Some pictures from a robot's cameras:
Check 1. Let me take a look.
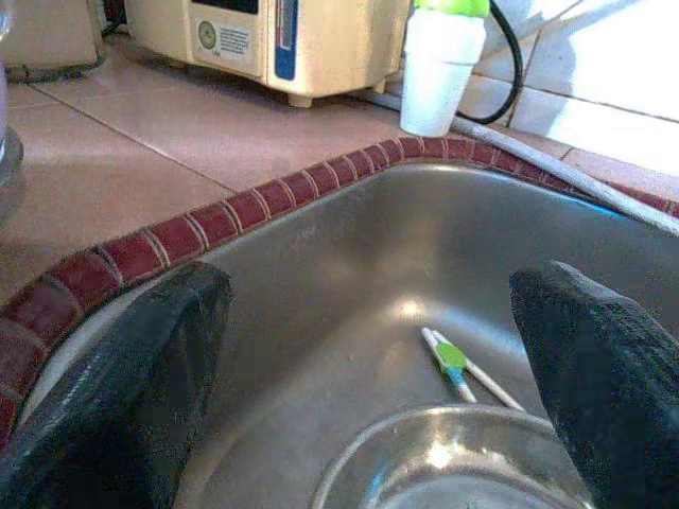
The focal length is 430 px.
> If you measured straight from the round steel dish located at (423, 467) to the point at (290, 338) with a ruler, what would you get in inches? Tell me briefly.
I get 4.1 inches.
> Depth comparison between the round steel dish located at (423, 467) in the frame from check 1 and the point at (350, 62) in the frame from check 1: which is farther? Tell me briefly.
The more distant is the point at (350, 62) in the frame from check 1.
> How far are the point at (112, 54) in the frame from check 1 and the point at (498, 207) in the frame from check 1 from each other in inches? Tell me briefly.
Approximately 15.2 inches.
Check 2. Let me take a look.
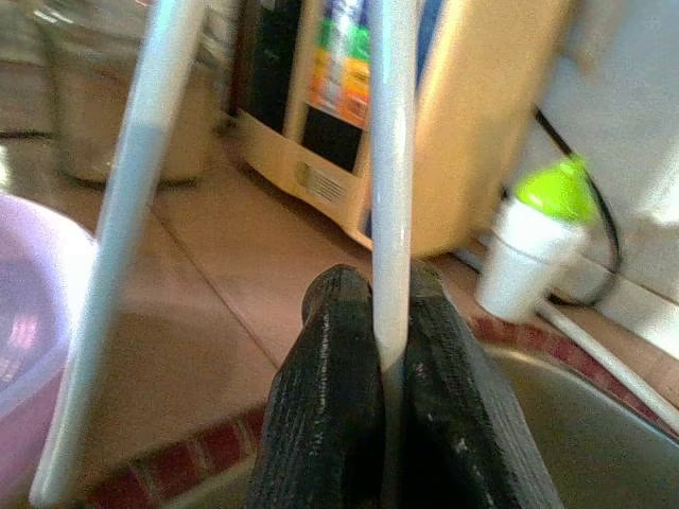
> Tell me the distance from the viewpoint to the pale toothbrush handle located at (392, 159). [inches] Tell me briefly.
I'd estimate 2.6 inches.
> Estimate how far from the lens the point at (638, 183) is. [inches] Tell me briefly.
Depth: 12.3 inches.
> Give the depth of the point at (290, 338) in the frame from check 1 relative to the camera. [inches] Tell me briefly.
About 10.5 inches from the camera.
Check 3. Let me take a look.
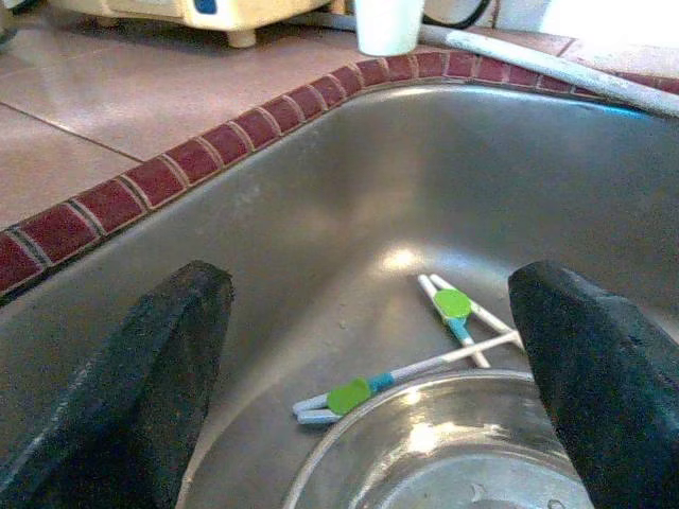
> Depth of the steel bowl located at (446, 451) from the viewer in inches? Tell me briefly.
Somewhere near 7.3 inches.
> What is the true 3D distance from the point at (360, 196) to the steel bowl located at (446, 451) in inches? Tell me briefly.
The distance is about 6.0 inches.
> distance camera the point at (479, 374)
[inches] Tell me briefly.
It's 7.6 inches away.
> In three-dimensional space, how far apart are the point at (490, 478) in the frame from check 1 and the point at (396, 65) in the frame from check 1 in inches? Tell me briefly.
The distance is about 13.1 inches.
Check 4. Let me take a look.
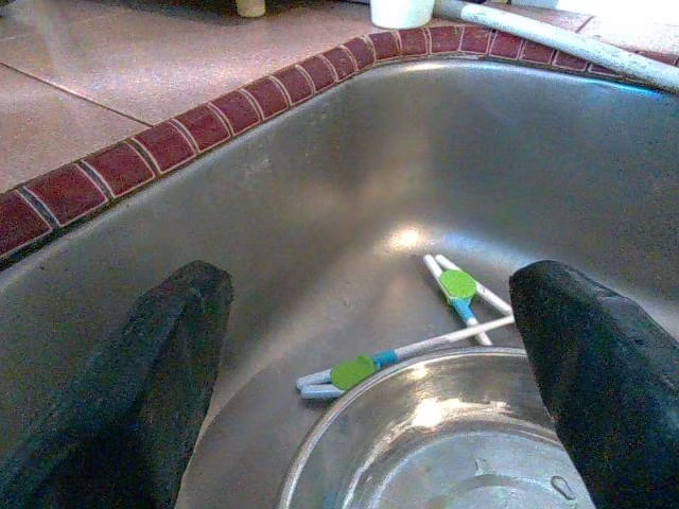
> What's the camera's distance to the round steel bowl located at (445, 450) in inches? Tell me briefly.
Approximately 7.1 inches.
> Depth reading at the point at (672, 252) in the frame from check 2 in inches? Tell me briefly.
Somewhere near 12.0 inches.
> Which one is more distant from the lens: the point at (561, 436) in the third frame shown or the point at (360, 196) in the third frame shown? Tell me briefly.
The point at (360, 196) in the third frame shown is further away.
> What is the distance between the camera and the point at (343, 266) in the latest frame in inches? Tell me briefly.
11.2 inches, roughly.
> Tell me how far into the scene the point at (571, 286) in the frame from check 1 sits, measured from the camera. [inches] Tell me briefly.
The point at (571, 286) in the frame from check 1 sits about 3.2 inches away.
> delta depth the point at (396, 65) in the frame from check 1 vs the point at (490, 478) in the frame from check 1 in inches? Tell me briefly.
Just about 6.8 inches.
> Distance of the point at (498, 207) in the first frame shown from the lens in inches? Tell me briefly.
Depth: 12.1 inches.
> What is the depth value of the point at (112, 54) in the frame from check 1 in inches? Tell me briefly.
Looks like 16.3 inches.
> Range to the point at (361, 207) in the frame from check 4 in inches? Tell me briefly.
About 10.9 inches from the camera.
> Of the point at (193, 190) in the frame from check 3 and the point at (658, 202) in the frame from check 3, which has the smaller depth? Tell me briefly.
The closer one is the point at (193, 190) in the frame from check 3.
